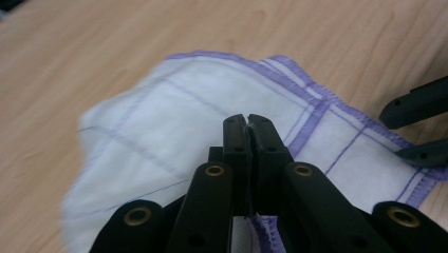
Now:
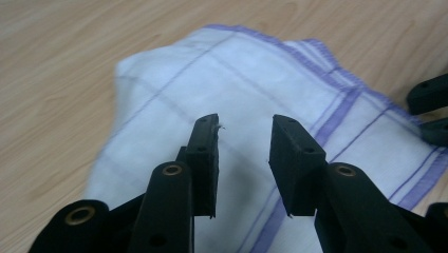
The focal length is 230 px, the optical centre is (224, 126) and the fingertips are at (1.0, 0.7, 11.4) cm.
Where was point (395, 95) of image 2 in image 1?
[374, 107]
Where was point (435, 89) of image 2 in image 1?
[409, 106]
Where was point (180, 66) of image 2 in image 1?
[134, 99]
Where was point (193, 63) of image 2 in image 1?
[149, 94]
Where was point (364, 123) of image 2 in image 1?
[340, 147]
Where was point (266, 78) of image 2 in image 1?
[229, 99]
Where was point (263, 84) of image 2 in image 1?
[225, 107]
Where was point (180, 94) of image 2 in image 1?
[136, 130]
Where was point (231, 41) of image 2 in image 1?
[191, 65]
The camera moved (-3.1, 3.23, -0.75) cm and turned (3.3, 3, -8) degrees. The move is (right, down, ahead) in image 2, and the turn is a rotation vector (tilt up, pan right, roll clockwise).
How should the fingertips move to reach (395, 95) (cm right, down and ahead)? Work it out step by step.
Same point in image 1: (374, 107)
Lens distortion: small
With the camera's turn undone = (374, 107) rotated by (-3.3, -3, 8) degrees = (358, 140)
Disparity in y = 140 - 95 = 45 px
Pixels from centre = 140 - 126 = 14 px
Depth = (focal length * move down - pixels from centre * move ahead) / disparity = (230 * 3.23 - 14 * (-0.75)) / 45 = (742.9 - (-10.5)) / 45 = 753.4 / 45 = 16.7 cm
Right of the camera ≈ 12.6 cm
Down from the camera ≈ -2.3 cm
Offset = (right, down, depth) - fingertips = (12.6, -2.3, 16.7) - (1.0, 0.7, 11.4) = (11.6, -3.0, 5.3) cm
Would the fingertips close on that exact spot? no
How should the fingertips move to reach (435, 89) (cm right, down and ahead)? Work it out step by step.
Same point in image 1: (409, 106)
Lens distortion: small
With the camera's turn undone = (409, 106) rotated by (-3.3, -3, 8) degrees = (390, 144)
Disparity in y = 144 - 89 = 55 px
Pixels from centre = 144 - 126 = 18 px
Depth = (focal length * move down - pixels from centre * move ahead) / disparity = (230 * 3.23 - 18 * (-0.75)) / 55 = (742.9 - (-13.5)) / 55 = 756.4 / 55 = 13.8 cm
Right of the camera ≈ 12.8 cm
Down from the camera ≈ -2.3 cm
Offset = (right, down, depth) - fingertips = (12.8, -2.3, 13.8) - (1.0, 0.7, 11.4) = (11.8, -3.0, 2.4) cm
Would the fingertips close on that exact spot? no
